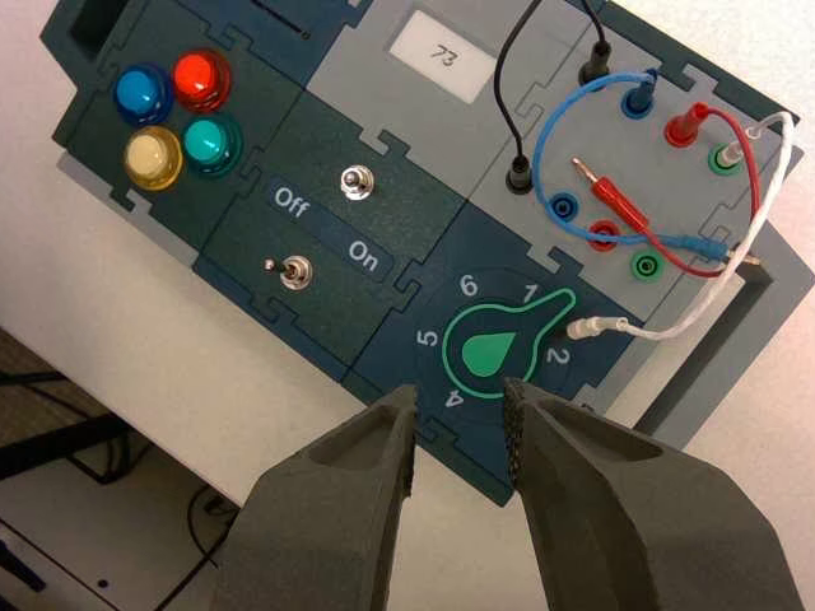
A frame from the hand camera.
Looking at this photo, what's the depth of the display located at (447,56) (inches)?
Roughly 10.2 inches from the viewpoint.
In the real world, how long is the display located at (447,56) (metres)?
Looks like 0.048 metres.
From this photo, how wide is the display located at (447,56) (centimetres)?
I'd estimate 2.5 centimetres.
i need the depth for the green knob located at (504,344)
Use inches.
About 9.3 inches from the camera.
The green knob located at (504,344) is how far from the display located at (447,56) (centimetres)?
Around 14.0 centimetres.
